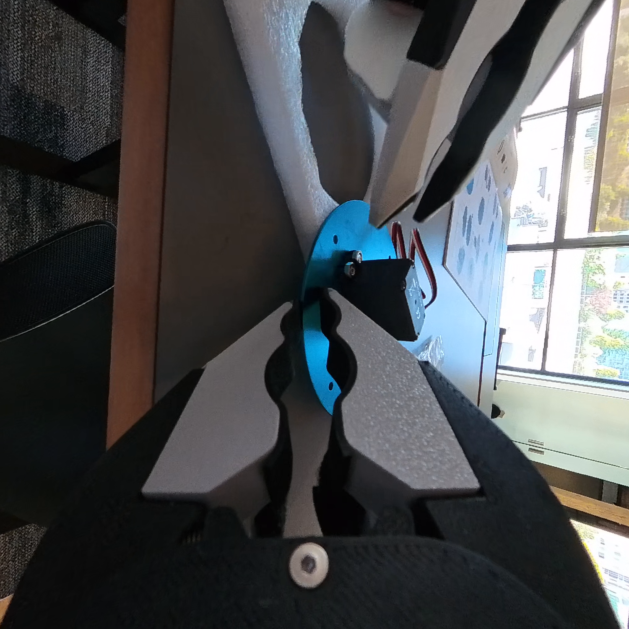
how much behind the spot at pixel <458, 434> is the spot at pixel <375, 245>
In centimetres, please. 12.1
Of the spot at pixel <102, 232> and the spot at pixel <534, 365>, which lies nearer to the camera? spot at pixel <102, 232>
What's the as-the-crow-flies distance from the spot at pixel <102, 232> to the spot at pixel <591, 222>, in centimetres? 375.6
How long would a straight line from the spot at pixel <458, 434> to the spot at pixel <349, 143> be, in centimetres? 17.2
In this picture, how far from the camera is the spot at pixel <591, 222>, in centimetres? 298.3
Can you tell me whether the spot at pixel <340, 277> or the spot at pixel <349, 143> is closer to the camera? spot at pixel <340, 277>
